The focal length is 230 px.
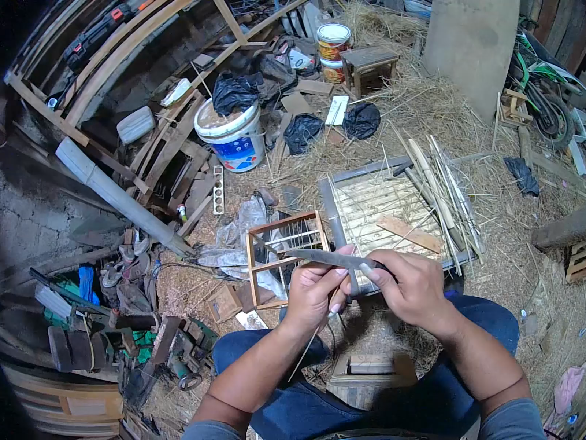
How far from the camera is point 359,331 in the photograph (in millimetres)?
774

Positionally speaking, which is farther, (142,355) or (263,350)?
(142,355)

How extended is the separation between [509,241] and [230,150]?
131.7cm

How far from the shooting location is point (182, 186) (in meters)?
1.121

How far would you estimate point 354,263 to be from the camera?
27.9 centimetres

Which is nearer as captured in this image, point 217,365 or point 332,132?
point 217,365

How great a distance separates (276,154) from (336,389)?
104.1 cm

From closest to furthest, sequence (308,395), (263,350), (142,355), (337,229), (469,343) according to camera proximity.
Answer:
1. (469,343)
2. (263,350)
3. (308,395)
4. (337,229)
5. (142,355)

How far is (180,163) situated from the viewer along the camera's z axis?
114.3 cm

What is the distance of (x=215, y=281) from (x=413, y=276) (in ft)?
2.997

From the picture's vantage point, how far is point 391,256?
0.865 ft

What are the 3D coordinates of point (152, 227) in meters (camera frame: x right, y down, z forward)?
(-0.611, 0.025, 0.837)

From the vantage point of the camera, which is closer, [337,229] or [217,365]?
[217,365]

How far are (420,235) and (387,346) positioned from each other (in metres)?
0.495

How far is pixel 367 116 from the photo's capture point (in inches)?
38.42

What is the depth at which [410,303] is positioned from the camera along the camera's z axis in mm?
235

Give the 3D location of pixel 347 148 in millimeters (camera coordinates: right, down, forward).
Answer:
(252, -342, 1016)

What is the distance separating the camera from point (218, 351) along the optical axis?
1.346ft

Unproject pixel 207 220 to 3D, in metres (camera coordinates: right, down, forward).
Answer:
(-0.447, 0.003, 1.118)

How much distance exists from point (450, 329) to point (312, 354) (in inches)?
22.75

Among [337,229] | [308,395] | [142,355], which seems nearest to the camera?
[308,395]

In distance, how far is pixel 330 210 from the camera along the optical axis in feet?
1.966

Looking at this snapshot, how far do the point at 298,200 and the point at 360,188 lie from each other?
1.424 ft
